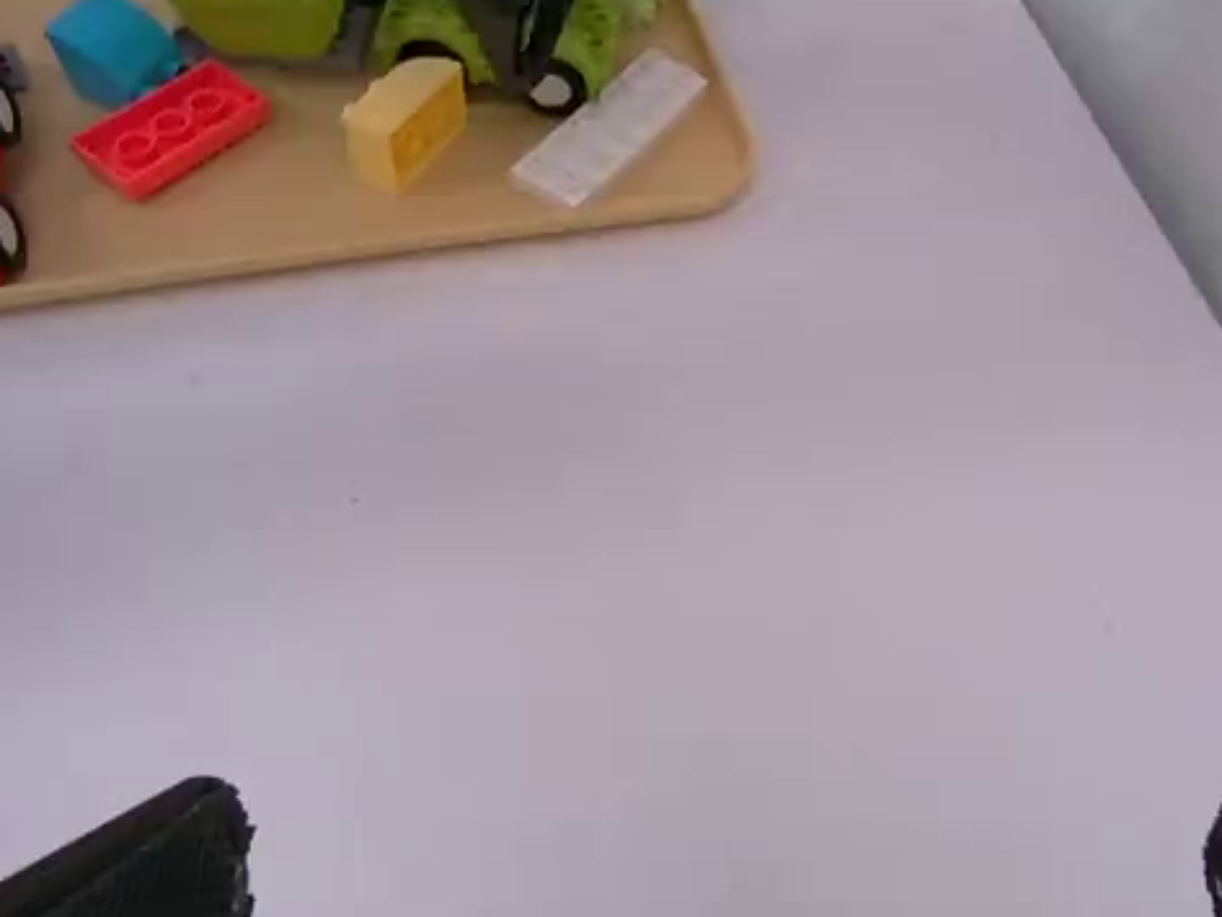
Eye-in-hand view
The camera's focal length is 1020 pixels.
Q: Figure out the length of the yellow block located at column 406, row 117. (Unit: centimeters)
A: 5.6
